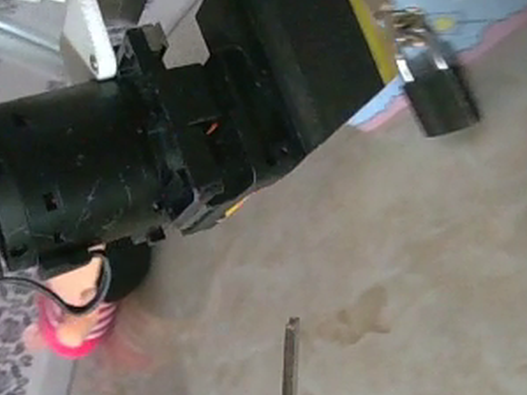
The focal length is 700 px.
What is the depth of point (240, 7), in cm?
22.3
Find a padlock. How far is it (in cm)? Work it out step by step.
Pixel: (441, 96)
Opposite edges: (402, 8), (455, 131)
Size in the image = sqrt((455 - 402)^2 + (131 - 8)^2) = 134 px
True size: about 6.0 cm
Depth = focal length * true size / size in the image = 700 * 6.0 / 134 = 31.3 cm
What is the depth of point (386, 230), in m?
0.353
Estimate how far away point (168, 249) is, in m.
0.626
